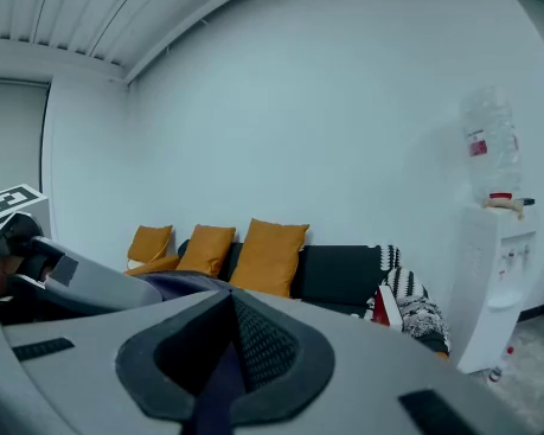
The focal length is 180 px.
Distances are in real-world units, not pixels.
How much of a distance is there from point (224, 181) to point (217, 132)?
41.0 centimetres

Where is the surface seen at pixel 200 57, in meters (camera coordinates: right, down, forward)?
(-0.592, -1.498, 1.207)

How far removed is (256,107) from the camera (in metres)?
1.121

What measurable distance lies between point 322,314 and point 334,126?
111.9 cm

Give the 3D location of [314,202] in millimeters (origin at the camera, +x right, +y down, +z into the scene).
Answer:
(259, -91, 1095)

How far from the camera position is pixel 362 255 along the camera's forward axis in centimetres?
98.6

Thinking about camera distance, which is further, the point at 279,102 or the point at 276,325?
the point at 279,102

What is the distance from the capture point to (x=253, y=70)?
107.4cm

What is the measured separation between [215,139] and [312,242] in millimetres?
1048

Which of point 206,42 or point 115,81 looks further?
point 115,81

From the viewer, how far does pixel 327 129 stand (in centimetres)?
99.7

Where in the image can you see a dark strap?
(211,403)

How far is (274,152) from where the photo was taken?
1134 millimetres

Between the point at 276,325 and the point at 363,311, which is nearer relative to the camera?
the point at 276,325

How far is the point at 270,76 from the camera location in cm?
104.3

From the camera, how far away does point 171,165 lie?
150.0cm

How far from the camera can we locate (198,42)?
118.6 cm

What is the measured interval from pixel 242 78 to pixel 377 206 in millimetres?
1266
